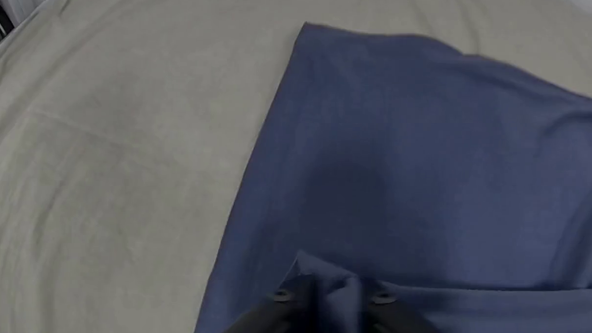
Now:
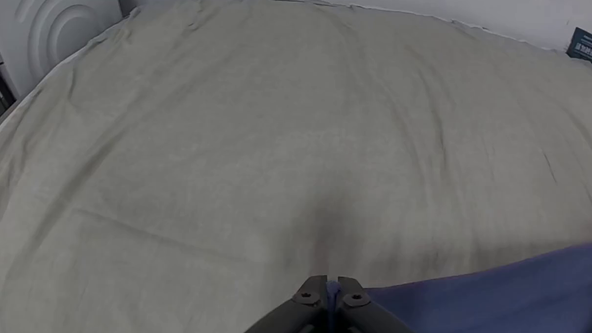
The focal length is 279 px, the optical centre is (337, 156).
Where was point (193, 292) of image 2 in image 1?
[114, 206]
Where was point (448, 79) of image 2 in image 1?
[486, 3]
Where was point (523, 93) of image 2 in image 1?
[569, 37]
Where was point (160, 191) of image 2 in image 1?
[114, 86]
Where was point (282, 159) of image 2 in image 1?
[266, 49]
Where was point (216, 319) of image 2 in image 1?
[132, 245]
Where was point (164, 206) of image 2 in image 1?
[113, 102]
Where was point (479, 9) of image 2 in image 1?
out of view
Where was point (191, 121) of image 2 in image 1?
[171, 17]
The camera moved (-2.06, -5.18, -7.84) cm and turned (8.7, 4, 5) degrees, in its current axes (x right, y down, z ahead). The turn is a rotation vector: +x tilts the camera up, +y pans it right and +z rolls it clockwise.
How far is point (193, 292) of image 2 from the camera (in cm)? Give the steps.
In image 1: (114, 206)
Lens distortion: too large to triangulate
Depth ≈ 19.4 cm
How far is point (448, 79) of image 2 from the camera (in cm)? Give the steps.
In image 1: (486, 3)
Lens distortion: too large to triangulate
Depth ≈ 45.9 cm
